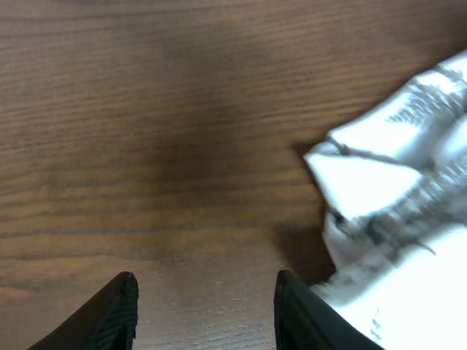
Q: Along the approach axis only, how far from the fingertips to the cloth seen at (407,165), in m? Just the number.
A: 0.124
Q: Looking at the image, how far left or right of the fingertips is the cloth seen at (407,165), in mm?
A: right by 142
